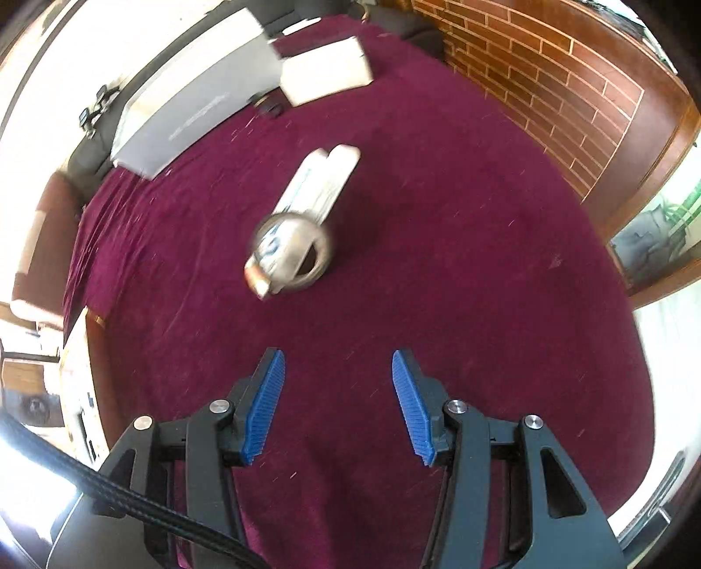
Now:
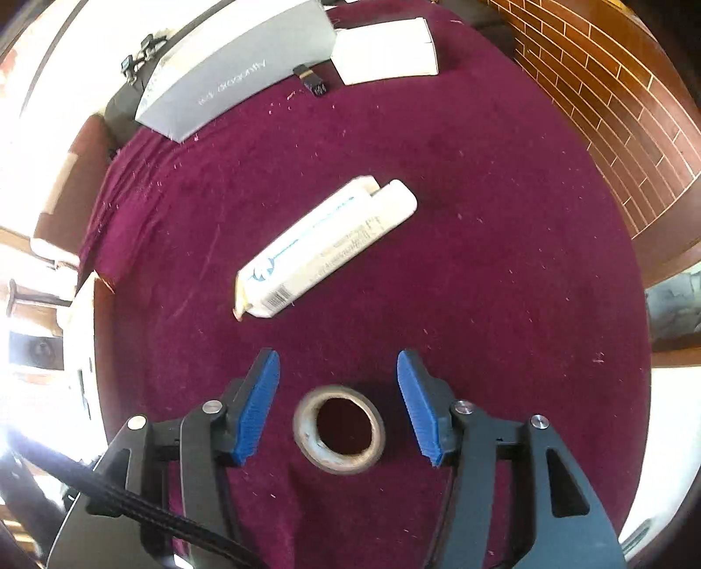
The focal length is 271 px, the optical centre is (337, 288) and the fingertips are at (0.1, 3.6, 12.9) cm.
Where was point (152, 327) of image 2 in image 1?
[149, 345]
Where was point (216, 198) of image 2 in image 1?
[196, 217]
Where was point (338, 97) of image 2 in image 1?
[291, 117]
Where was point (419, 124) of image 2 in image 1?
[364, 127]
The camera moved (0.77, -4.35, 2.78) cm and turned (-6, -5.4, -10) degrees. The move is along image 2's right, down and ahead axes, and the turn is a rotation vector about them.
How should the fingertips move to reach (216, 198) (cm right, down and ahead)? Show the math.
Match in image 1: (196, 217)
Lens distortion: too large to triangulate
Estimated depth ≈ 25.6 cm
Right of the camera ≈ -12.9 cm
Down from the camera ≈ -9.5 cm
Offset = (right, down, depth) − fingertips = (-12.9, -9.5, 25.6) − (0.1, 3.6, 12.9) = (-13.0, -13.1, 12.7) cm
Between the fingers? no
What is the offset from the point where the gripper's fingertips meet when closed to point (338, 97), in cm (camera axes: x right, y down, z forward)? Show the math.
Match in image 1: (291, 117)
Lens distortion: large, but it has little effect on this depth
With the camera's turn undone = (291, 117) rotated by (6, 5.4, 10) degrees = (349, 72)
Parallax in y = 72 − 97 = -25 px
Pixels from centre = 72 − 288 = -216 px
Depth = (focal length × move down − pixels from centre × move ahead) / parallax = (271 × (-4.35) − (-216) × 2.78) / (-25) = (-1178.85 − (-600.48)) / (-25) = -578.37 / (-25) = 23.1 cm
Right of the camera ≈ 0.1 cm
Down from the camera ≈ -19.8 cm
Offset = (right, down, depth) − fingertips = (0.1, -19.8, 23.1) − (0.1, 3.6, 12.9) = (0.0, -23.4, 10.2) cm
Between the fingers? no
